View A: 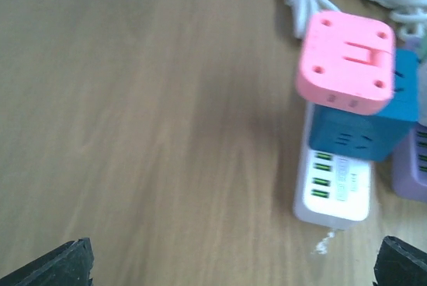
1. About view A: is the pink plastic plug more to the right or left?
right
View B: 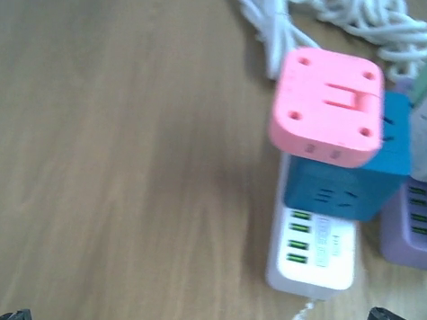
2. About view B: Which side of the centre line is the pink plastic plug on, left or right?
right
